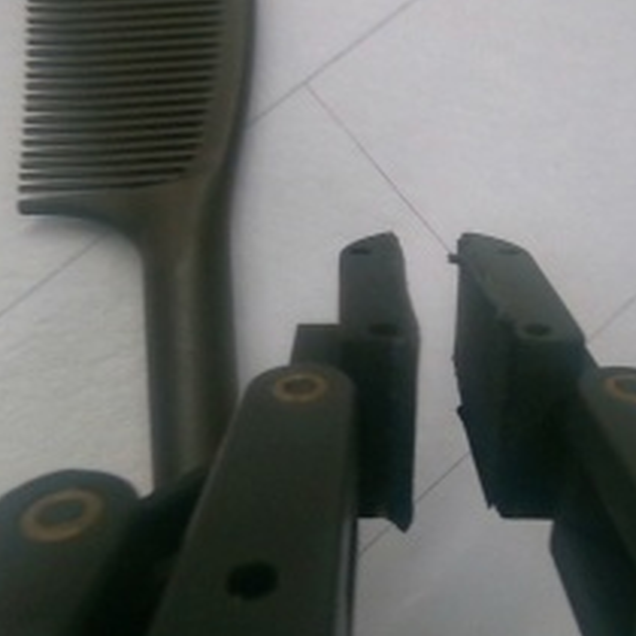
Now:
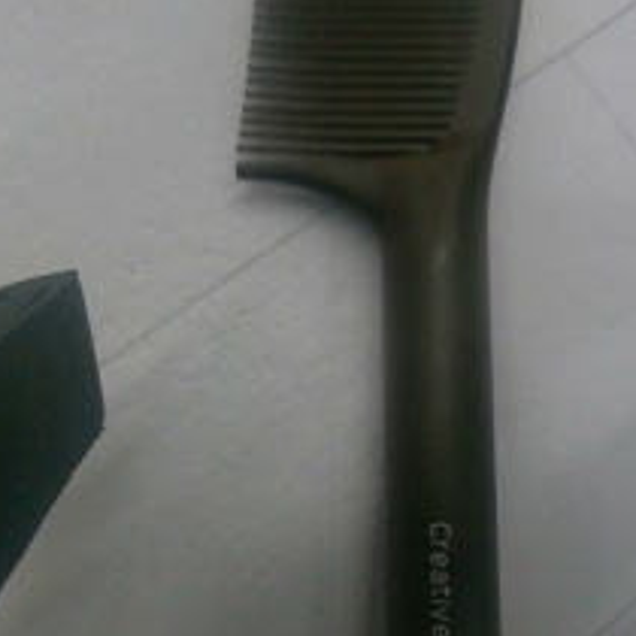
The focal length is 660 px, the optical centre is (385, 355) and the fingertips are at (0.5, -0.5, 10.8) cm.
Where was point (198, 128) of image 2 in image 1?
out of view
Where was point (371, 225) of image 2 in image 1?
[133, 245]
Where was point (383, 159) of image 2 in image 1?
[140, 188]
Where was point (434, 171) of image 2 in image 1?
[179, 197]
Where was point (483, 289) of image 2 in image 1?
[223, 290]
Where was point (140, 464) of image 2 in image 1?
out of view
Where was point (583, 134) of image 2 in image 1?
[322, 151]
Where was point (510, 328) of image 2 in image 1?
[264, 318]
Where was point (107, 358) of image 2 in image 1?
out of view
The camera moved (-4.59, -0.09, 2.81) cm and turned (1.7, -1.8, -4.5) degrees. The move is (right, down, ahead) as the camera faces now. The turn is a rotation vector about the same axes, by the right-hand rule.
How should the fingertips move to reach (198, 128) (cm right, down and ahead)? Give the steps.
In image 1: out of view, so can't triangulate
Depth: about 12.3 cm
Right of the camera = (x - centre x) * depth / focal length = (198 - 385) * 12.3 / 660 = -3.5 cm
Down from the camera = (y - centre y) * depth / focal length = (128 - 355) * 12.3 / 660 = -4.2 cm
From the fingertips = (right, down, depth) - fingertips = (-3.5, -4.2, 12.3) - (0.5, -0.5, 10.8) = (-4.0, -3.7, 1.5) cm
Would the fingertips close on that exact spot? no
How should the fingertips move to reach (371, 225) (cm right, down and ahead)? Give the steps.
In image 1: (133, 245)
Lens distortion: small
With the camera's turn undone = (133, 245) rotated by (-1.7, 1.8, 4.5) degrees = (166, 248)
Parallax in x = 166 - 371 = -205 px
Pixels from centre = 166 - 385 = -219 px
Depth = (focal length * move right - pixels from centre * move ahead) / parallax = (660 * (-4.59) - (-219) * 2.81) / (-205) = (-3029.4 - (-615.39)) / (-205) = -2414.01 / (-205) = 11.8 cm
Right of the camera = (x - centre x) * depth / focal length = (371 - 385) * 11.8 / 660 = -0.3 cm
Down from the camera = (y - centre y) * depth / focal length = (225 - 355) * 11.8 / 660 = -2.3 cm
From the fingertips = (right, down, depth) - fingertips = (-0.3, -2.3, 11.8) - (0.5, -0.5, 10.8) = (-0.8, -1.8, 1.0) cm
Would the fingertips close on that exact spot? no
